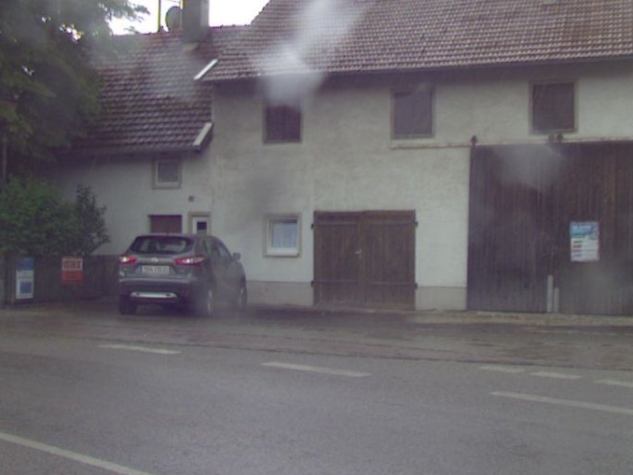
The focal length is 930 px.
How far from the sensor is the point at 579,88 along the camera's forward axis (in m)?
19.9

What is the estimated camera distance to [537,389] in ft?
29.9

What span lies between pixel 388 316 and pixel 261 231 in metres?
4.08

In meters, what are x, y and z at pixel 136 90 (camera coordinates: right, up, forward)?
(-5.03, 4.01, 25.77)

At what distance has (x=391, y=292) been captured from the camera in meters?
21.1

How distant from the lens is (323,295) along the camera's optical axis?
846 inches

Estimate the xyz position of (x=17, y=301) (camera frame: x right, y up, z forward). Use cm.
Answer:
(-610, -127, 1875)

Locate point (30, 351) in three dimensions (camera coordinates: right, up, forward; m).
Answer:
(-3.89, -1.50, 12.51)

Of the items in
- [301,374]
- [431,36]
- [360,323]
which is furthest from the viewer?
[431,36]

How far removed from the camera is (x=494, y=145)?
2036cm

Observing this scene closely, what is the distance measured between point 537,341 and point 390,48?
9751 mm

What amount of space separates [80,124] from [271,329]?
27.8 feet

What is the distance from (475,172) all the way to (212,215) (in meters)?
6.40

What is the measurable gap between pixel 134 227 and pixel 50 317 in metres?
5.92

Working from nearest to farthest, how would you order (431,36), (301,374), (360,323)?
(301,374)
(360,323)
(431,36)

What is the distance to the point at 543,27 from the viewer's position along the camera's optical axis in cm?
2107

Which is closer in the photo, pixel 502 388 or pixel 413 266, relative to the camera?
pixel 502 388

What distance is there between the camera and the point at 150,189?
23.1 m

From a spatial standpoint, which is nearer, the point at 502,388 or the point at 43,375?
the point at 502,388

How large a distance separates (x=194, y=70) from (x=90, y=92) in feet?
15.5

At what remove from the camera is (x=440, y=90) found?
68.2ft

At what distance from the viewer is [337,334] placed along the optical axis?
1491 centimetres

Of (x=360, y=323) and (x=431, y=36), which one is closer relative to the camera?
(x=360, y=323)
